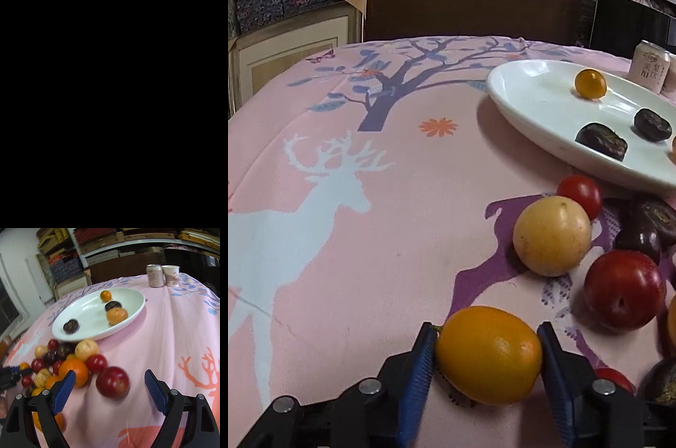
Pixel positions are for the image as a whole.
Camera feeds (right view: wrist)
Looking at the yellow-orange fruit near (x=489, y=355), how wide is it?
A. 39 millimetres B. 20 millimetres
Answer:
A. 39 millimetres
I need to know which is nearer the camera, the pink deer-print cloth near (x=297, y=254) or the red plum near (x=624, y=289).
A. the red plum B. the pink deer-print cloth
Answer:
A. the red plum
Is the yellow round fruit near (x=552, y=236) small enough across to fit a 30 millimetres opening?
A. No B. Yes
Answer:
A. No
